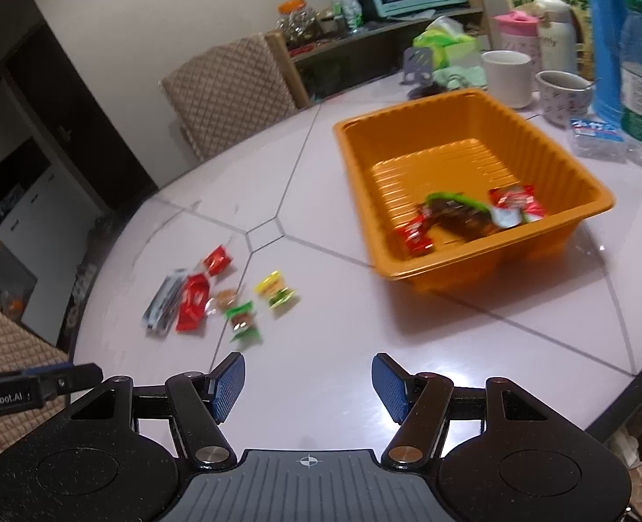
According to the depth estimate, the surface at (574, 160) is 9 inches from the camera.
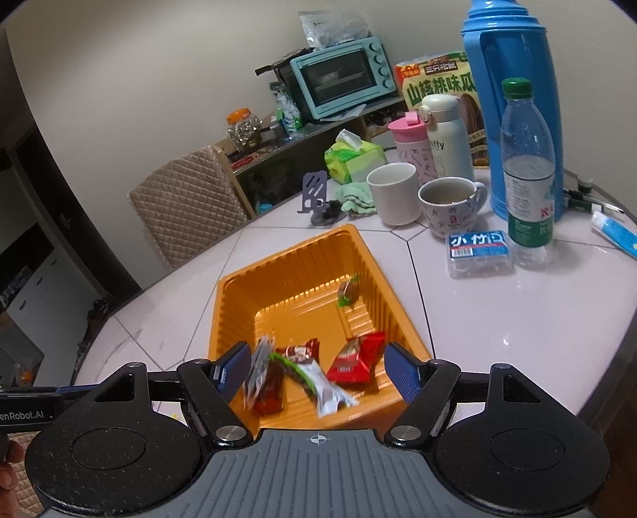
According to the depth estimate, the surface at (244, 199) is 43 inches from the camera.
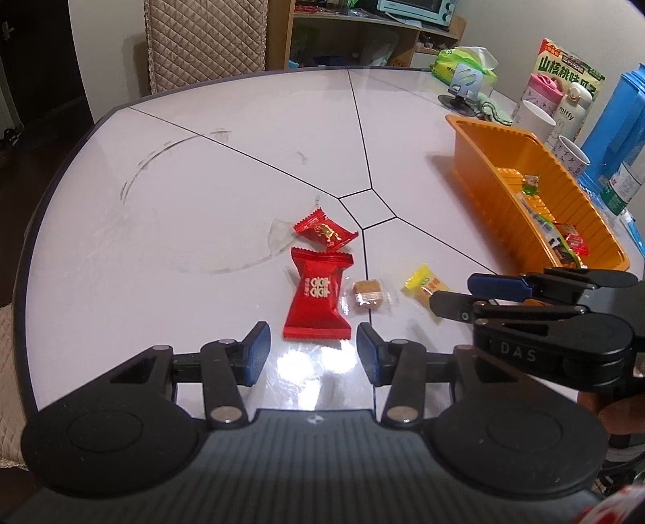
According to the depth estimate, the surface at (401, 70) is 24 inches from the camera.
